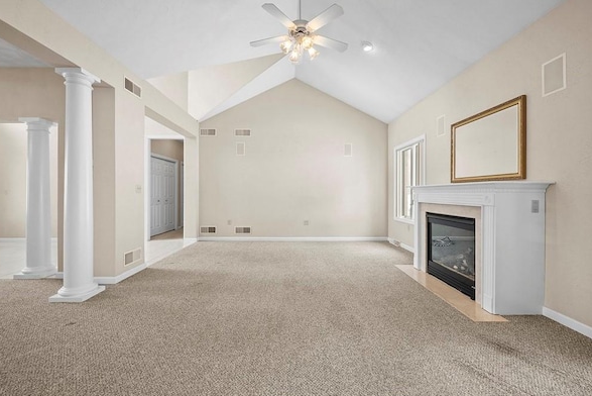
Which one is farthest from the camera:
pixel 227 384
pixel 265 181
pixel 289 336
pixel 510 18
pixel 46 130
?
pixel 265 181

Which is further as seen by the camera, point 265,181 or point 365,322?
point 265,181

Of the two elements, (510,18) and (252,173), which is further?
(252,173)

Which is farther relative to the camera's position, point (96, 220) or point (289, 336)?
point (96, 220)

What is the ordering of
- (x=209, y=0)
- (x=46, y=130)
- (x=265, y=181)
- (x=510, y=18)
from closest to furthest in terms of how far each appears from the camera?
(x=510, y=18) → (x=209, y=0) → (x=46, y=130) → (x=265, y=181)

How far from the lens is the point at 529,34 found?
320 cm

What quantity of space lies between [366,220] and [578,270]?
5.36 m

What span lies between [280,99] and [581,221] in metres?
6.48

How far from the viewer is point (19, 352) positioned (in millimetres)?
2307

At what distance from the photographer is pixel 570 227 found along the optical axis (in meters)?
2.73

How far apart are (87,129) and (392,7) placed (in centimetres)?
375

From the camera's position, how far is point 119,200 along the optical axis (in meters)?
4.25

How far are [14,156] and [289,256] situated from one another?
6.90 metres

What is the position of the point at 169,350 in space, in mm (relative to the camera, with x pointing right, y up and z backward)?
(-884, -1065, -2322)

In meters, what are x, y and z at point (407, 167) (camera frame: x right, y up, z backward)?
(2.42, 0.66, -7.17)

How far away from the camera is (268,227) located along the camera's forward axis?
795cm

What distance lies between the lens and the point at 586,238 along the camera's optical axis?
8.44ft

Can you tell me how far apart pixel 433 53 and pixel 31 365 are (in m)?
5.15

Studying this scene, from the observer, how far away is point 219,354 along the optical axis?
2260 mm

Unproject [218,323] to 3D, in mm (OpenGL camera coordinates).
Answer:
(-660, -1068, -2814)

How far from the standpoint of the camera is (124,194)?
14.4 feet

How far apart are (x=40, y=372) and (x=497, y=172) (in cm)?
436

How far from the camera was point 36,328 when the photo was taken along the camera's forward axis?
8.95ft
